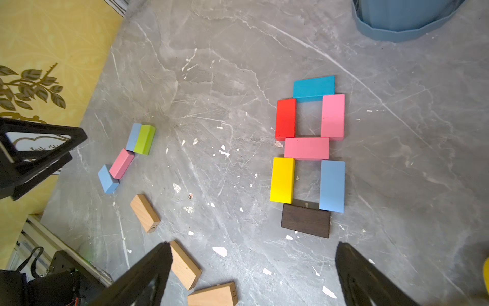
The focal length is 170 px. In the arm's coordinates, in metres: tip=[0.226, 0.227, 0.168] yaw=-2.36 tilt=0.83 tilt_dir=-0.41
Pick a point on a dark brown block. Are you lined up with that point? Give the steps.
Dark brown block: at (306, 221)
Where the gripper would land if it went straight down: (291, 228)
Error right in the picture ≈ 0.018 m
Error up in the picture ≈ 0.009 m
Picture right, in the arm's axes = (cos(yaw), sin(yaw)) = (cos(-2.36), sin(-2.36)) = (-0.710, -0.704)
Picture up, in the arm's axes = (-sin(yaw), cos(yaw)) = (0.704, -0.710)
Move = error right · picture right + error up · picture up = 0.018 · (-0.710, -0.704) + 0.009 · (0.704, -0.710) = (-0.006, -0.019) m
Target = tip + move = (0.226, 0.227) + (-0.006, -0.019) = (0.220, 0.208) m
Distance to move = √((-0.006)² + (-0.019)²) = 0.01992 m
Lined up (within 0.02 m)? 0.01992 < 0.02, so yes
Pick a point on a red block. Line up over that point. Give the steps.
Red block: at (285, 119)
Where the gripper would land if it went straight down: (291, 228)
Error right in the picture ≈ -0.001 m
Error up in the picture ≈ 0.144 m
Picture right, in the arm's axes = (cos(yaw), sin(yaw)) = (cos(-2.36), sin(-2.36)) = (-0.710, -0.704)
Picture up, in the arm's axes = (-sin(yaw), cos(yaw)) = (0.704, -0.710)
Move = error right · picture right + error up · picture up = -0.001 · (-0.710, -0.704) + 0.144 · (0.704, -0.710) = (0.102, -0.102) m
Target = tip + move = (0.226, 0.227) + (0.102, -0.102) = (0.328, 0.125) m
Distance to move = √(0.102² + (-0.102)²) = 0.144 m
Lined up already (within 0.02 m)? 0.144 ≥ 0.02, so no
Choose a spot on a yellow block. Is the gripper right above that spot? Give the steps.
Yellow block: at (283, 180)
Where the gripper would land if it went straight down: (291, 228)
Error right in the picture ≈ -0.009 m
Error up in the picture ≈ 0.058 m
Picture right, in the arm's axes = (cos(yaw), sin(yaw)) = (cos(-2.36), sin(-2.36)) = (-0.710, -0.704)
Picture up, in the arm's axes = (-sin(yaw), cos(yaw)) = (0.704, -0.710)
Move = error right · picture right + error up · picture up = -0.009 · (-0.710, -0.704) + 0.058 · (0.704, -0.710) = (0.047, -0.035) m
Target = tip + move = (0.226, 0.227) + (0.047, -0.035) = (0.273, 0.192) m
Distance to move = √(0.047² + (-0.035)²) = 0.059 m
Lined up (within 0.02 m)? 0.059 ≥ 0.02, so no
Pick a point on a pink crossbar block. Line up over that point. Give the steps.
Pink crossbar block: at (306, 148)
Where the gripper would land if it went straight down: (291, 228)
Error right in the picture ≈ 0.025 m
Error up in the picture ≈ 0.099 m
Picture right, in the arm's axes = (cos(yaw), sin(yaw)) = (cos(-2.36), sin(-2.36)) = (-0.710, -0.704)
Picture up, in the arm's axes = (-sin(yaw), cos(yaw)) = (0.704, -0.710)
Move = error right · picture right + error up · picture up = 0.025 · (-0.710, -0.704) + 0.099 · (0.704, -0.710) = (0.052, -0.088) m
Target = tip + move = (0.226, 0.227) + (0.052, -0.088) = (0.278, 0.139) m
Distance to move = √(0.052² + (-0.088)²) = 0.102 m
Lined up already (within 0.02 m)? 0.102 ≥ 0.02, so no
